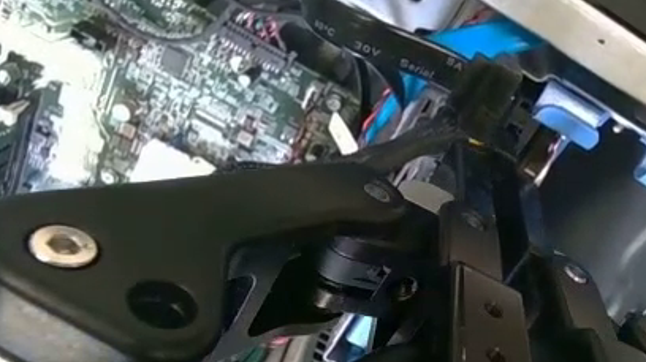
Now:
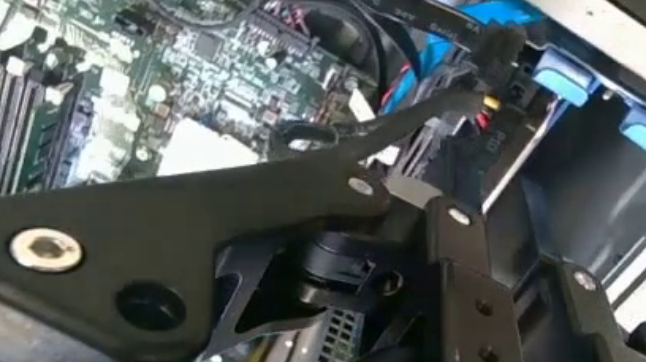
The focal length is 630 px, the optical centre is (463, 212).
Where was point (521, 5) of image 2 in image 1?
[516, 30]
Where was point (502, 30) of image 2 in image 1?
[491, 66]
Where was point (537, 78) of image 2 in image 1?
[537, 116]
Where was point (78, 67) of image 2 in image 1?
[35, 83]
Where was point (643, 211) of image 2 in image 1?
out of view
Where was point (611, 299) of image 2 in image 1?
out of view
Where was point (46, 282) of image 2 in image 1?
on the gripper
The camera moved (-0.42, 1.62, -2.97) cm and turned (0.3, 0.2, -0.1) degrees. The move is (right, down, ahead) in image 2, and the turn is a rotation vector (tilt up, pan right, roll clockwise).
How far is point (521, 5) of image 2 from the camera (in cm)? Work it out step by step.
In image 1: (516, 30)
Lens distortion: small
Corrected for the turn = (516, 30) rotated by (-0.3, -0.2, 0.1) degrees = (514, 34)
Parallax in y = 34 - 5 = 29 px
Pixels from centre = 34 - 212 = -178 px
Depth = (focal length * move down - pixels from centre * move ahead) / parallax = (630 * 1.62 - (-178) * (-2.97)) / 29 = (1020.6 - 528.66) / 29 = 491.94 / 29 = 17.0 cm
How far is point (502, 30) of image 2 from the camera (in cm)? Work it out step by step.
In image 1: (491, 66)
Lens distortion: small
Corrected for the turn = (491, 66) rotated by (-0.3, -0.2, 0.1) degrees = (489, 70)
Parallax in y = 70 - 30 = 40 px
Pixels from centre = 70 - 212 = -142 px
Depth = (focal length * move down - pixels from centre * move ahead) / parallax = (630 * 1.62 - (-142) * (-2.97)) / 40 = (1020.6 - 421.74) / 40 = 598.86 / 40 = 15.0 cm
